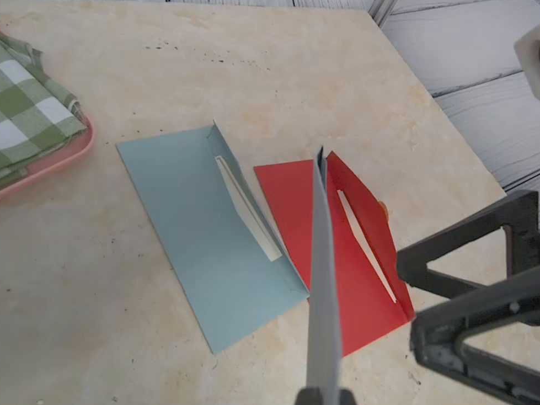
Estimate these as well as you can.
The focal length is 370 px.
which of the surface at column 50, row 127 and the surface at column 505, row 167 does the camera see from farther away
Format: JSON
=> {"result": "surface at column 505, row 167"}
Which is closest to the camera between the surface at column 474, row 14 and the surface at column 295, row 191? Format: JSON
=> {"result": "surface at column 295, row 191"}
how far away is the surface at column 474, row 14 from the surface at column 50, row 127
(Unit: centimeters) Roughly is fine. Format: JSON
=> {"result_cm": 65}
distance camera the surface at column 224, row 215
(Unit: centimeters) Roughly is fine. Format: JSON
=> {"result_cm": 39}
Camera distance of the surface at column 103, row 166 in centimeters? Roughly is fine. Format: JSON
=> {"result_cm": 38}
